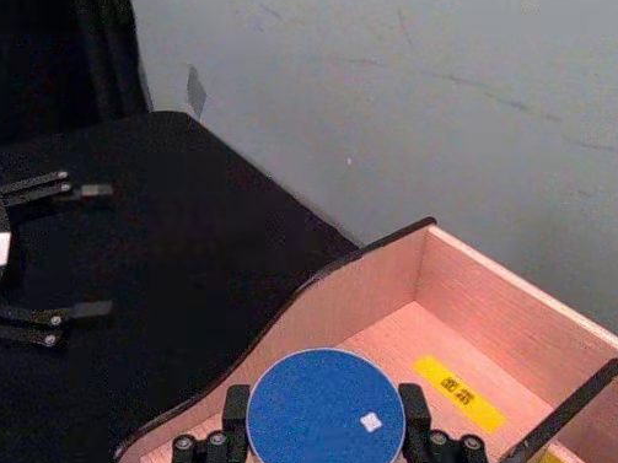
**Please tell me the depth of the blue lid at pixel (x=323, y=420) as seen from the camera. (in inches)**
5.4 in

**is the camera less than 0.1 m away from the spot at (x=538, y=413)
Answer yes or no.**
No

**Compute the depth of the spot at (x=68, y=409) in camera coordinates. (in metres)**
0.322 m

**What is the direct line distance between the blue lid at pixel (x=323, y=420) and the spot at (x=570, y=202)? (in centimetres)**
21.6 cm

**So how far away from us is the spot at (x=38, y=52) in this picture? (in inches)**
29.2 in

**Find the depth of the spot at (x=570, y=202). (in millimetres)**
280 mm

